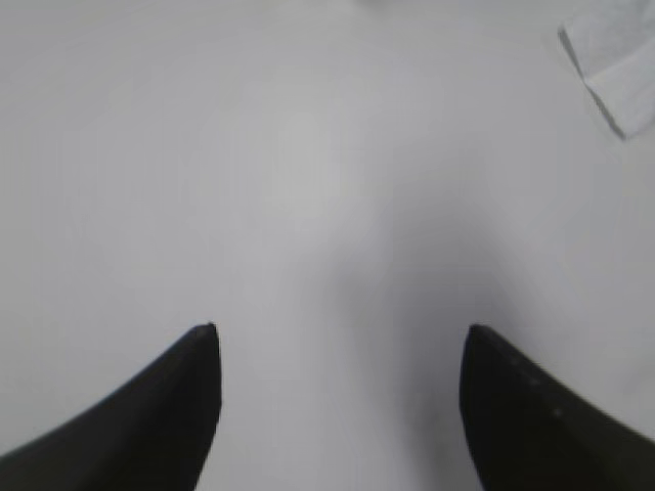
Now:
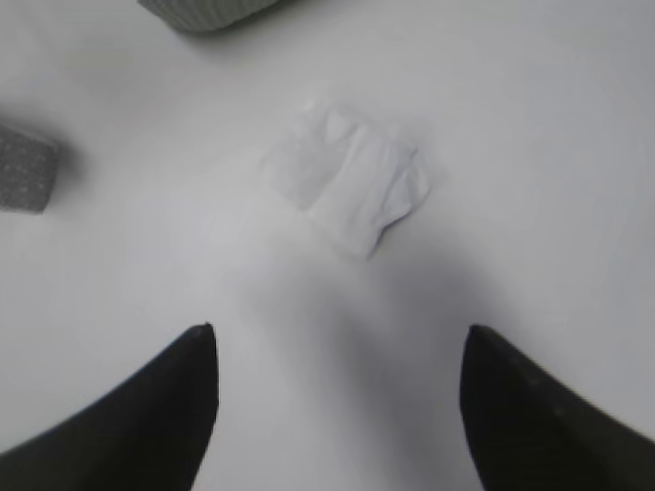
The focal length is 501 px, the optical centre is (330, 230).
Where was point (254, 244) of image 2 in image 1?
[529, 93]
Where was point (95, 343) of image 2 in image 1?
[362, 126]
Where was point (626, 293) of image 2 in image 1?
out of view
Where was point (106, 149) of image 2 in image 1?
out of view
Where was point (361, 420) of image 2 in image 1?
[560, 282]
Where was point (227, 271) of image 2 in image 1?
[496, 108]
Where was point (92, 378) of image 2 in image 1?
[348, 154]
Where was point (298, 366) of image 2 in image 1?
[523, 214]
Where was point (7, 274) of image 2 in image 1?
[314, 41]
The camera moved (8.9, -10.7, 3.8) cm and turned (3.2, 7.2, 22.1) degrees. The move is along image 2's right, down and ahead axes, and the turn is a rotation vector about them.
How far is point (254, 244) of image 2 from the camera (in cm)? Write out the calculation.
Match in image 1: (529, 93)
Lens distortion: small
Without the rotation = (529, 93) rotated by (-3.2, -7.2, -22.1) degrees = (401, 76)
Shift in y = 76 - 244 = -168 px
Pixels from centre = 76 - 230 = -154 px
Depth = (focal length × move down - pixels from centre × move ahead) / shift = (501 × (-10.7) - (-154) × 3.8) / (-168) = (-5360.7 - (-585.2)) / (-168) = -4775.5 / (-168) = 28.4 cm
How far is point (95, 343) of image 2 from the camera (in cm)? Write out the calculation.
Match in image 1: (362, 126)
Lens distortion: small
Without the rotation = (362, 126) rotated by (-3.2, -7.2, -22.1) degrees = (265, 161)
Shift in y = 161 - 343 = -182 px
Pixels from centre = 161 - 230 = -69 px
Depth = (focal length × move down - pixels from centre × move ahead) / shift = (501 × (-10.7) - (-69) × 3.8) / (-182) = (-5360.7 - (-262.2)) / (-182) = -5098.5 / (-182) = 28.0 cm
